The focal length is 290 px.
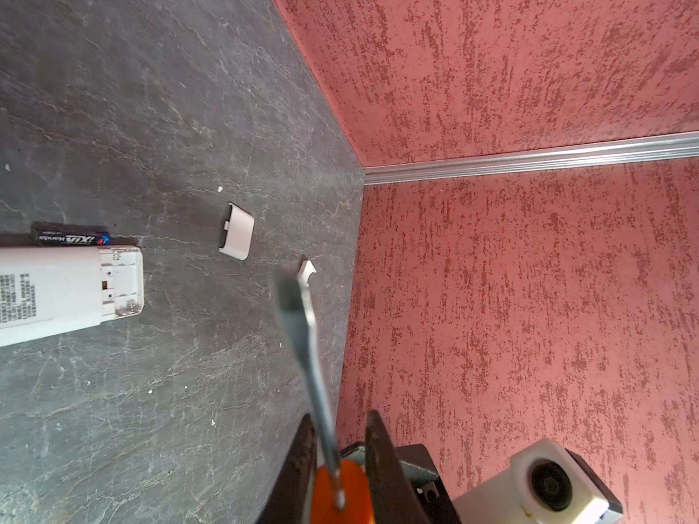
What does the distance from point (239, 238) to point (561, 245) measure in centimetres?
66.8

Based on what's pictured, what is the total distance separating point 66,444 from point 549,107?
2.625 feet

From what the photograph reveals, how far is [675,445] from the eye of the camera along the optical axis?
52.5 centimetres

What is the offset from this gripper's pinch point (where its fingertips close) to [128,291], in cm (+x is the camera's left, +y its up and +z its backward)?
(17.3, 2.8, -13.6)

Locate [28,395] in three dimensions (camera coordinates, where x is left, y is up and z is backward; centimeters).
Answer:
(20.8, -8.1, -18.5)

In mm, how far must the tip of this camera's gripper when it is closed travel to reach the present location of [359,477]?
26

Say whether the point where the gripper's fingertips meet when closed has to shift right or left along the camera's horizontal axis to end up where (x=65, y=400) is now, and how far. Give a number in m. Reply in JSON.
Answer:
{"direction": "left", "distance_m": 0.198}

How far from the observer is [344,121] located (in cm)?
66.8

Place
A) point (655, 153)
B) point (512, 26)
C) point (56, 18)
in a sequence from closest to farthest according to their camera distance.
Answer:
1. point (56, 18)
2. point (512, 26)
3. point (655, 153)

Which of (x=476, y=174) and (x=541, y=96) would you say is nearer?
(x=541, y=96)

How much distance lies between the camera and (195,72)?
297mm

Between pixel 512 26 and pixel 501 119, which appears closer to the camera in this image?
pixel 512 26

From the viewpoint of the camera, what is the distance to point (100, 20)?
0.713 ft

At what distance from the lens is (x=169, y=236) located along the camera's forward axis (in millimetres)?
276

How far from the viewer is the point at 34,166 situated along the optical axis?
0.606ft

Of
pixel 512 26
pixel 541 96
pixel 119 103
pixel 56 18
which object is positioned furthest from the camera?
pixel 541 96

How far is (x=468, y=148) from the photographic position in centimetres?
71.6

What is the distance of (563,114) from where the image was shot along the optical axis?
23.18 inches

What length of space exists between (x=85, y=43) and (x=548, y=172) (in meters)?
0.825

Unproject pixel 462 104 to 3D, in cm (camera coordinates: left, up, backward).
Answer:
(-22.2, 29.1, -58.7)

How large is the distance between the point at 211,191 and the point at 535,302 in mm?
660

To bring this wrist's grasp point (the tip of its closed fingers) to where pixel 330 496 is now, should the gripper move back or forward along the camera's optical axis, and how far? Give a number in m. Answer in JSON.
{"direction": "back", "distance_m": 0.029}

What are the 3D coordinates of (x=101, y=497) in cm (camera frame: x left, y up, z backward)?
(19.5, -17.3, -22.6)

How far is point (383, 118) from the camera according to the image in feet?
2.126

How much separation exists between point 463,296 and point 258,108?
56.5cm

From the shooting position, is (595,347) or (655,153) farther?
(655,153)

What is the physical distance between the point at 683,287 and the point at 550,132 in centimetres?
36.9
